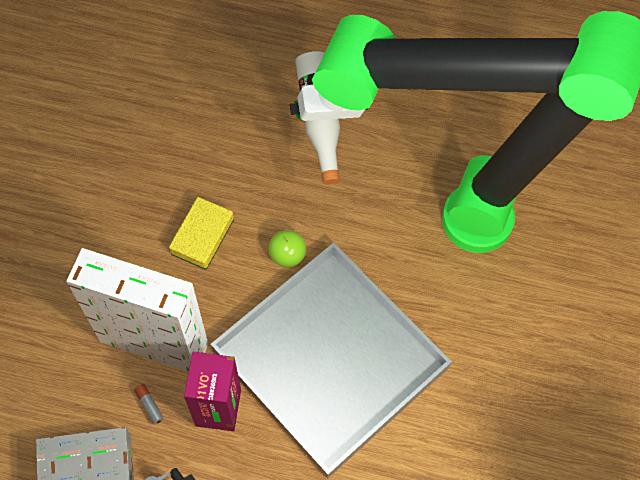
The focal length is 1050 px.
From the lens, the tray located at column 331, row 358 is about 6.0 feet away.
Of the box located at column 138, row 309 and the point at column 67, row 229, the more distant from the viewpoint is the point at column 67, row 229.
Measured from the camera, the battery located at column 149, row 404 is 5.8 feet away.
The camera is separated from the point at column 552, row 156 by 5.3 feet.
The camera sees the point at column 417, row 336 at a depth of 6.0 feet.
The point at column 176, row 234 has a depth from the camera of 6.2 feet.
